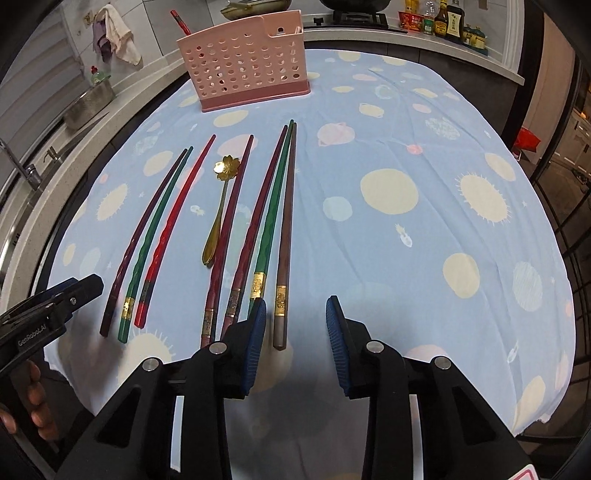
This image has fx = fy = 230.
- Relative to the camera, is the spot at (107,282) farther off than the spot at (446,321)? Reply YES or NO.
- YES.
- Check whether the distance from the camera to the spot at (109,315) exceeds 80mm. Reply YES or NO.
- YES.
- How far from the camera would you say the spot at (470,247) is?
- Approx. 143mm.
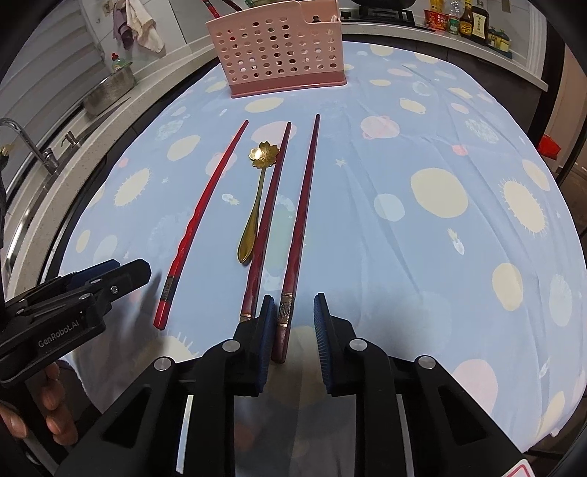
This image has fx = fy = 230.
- Relative to the camera, is the spot at (403,354) farther off than the spot at (203,201)? Reply YES or NO.
- NO.
- Check whether the distance from the camera to the spot at (211,394) exceeds 20mm. Reply YES or NO.
- YES.
- How far from the camera would you say the spot at (254,274) is?
- Approx. 141mm.
